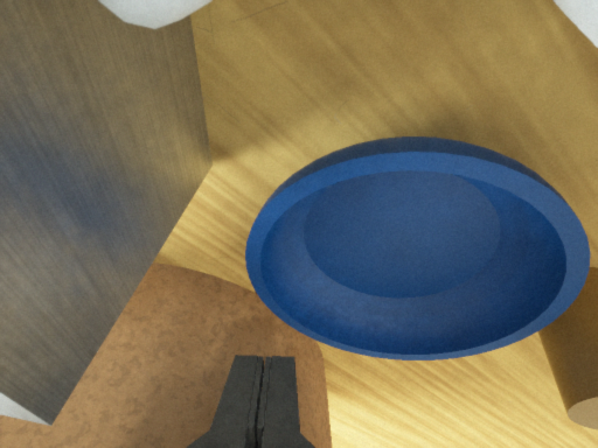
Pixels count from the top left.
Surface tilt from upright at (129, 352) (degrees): 11
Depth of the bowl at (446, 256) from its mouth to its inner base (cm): 1.8
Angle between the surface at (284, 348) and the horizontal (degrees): 77
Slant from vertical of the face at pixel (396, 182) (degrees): 90
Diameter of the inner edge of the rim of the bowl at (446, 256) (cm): 8.5
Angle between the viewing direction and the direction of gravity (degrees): 45
